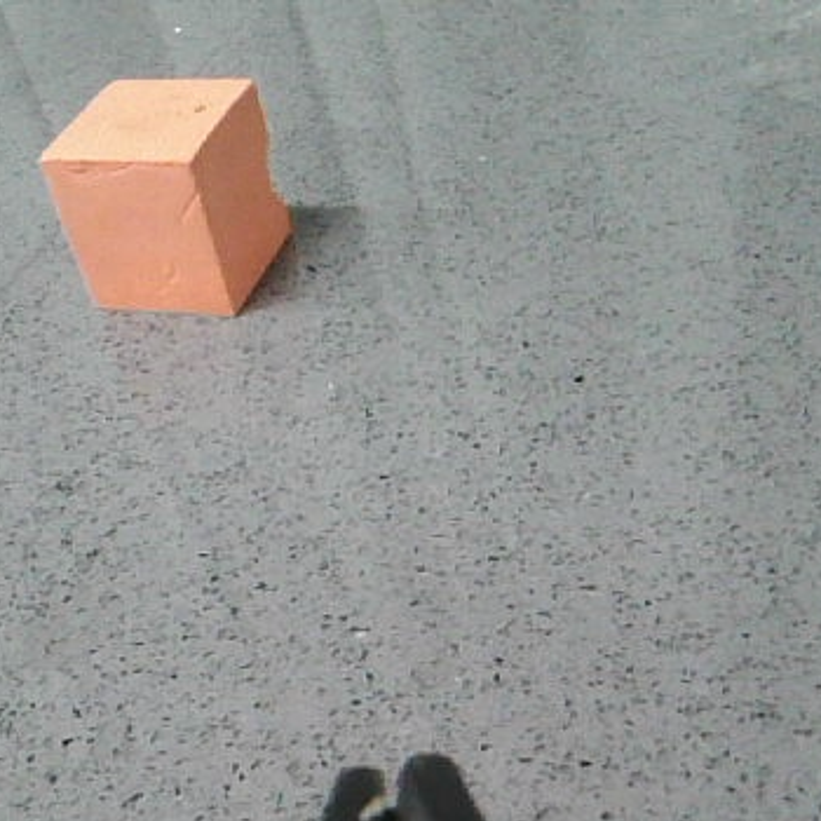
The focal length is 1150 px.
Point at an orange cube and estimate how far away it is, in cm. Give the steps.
Position in the image: (172, 209)
Edges: (137, 80), (197, 310)
Apparent span = √((197 − 137)² + (310 − 80)²) = 238 px
Actual span ≈ 8.9 cm
Distance from the camera = focal length × actual span ÷ apparent span = 1150 × 8.9 ÷ 238 = 43.0 cm
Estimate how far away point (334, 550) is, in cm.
33.4
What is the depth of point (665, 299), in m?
0.397
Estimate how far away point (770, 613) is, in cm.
29.5
